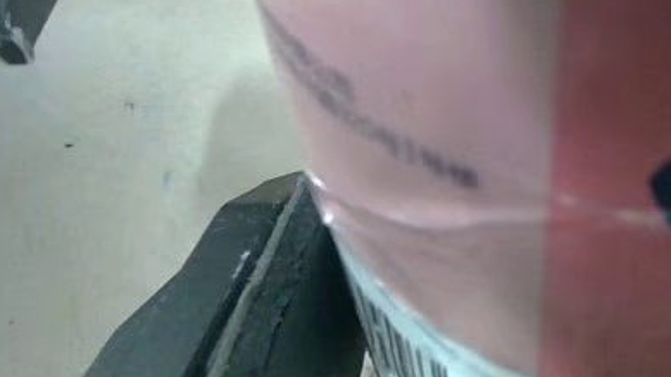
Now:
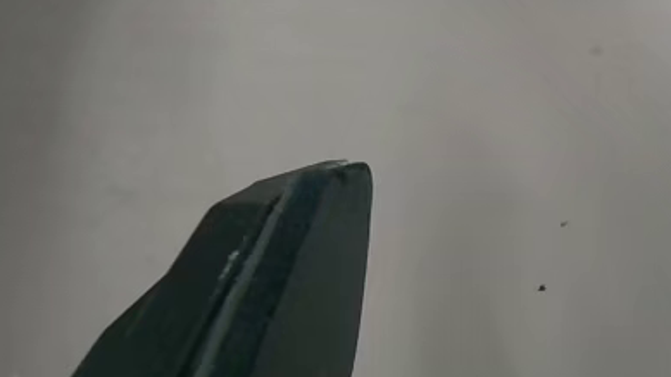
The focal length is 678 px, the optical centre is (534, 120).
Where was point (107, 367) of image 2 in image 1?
on the gripper
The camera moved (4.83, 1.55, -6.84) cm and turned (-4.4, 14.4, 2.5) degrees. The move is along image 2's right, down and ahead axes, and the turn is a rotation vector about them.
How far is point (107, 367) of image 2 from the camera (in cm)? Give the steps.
Match in image 1: it moves with the camera, so can't triangulate
Depth: about 5.6 cm
